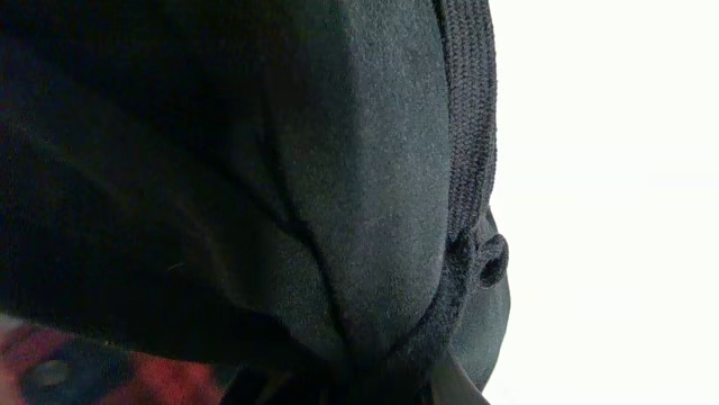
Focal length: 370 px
The estimated distance from the surface at (x=275, y=378) to the surface at (x=280, y=387) is 3 mm.
The distance between the lens and the surface at (x=394, y=369) is 64 mm.
The distance separating the surface at (x=394, y=369) and the surface at (x=398, y=329) is roughly 7 mm.
Behind the surface at (x=24, y=358), at a greater camera distance, sits the surface at (x=198, y=381), by 37 mm.
The surface at (x=398, y=329) appears at a camera distance of 69 mm.
The Euclidean distance from the surface at (x=417, y=383) to the surface at (x=24, y=358) measures 214 mm.
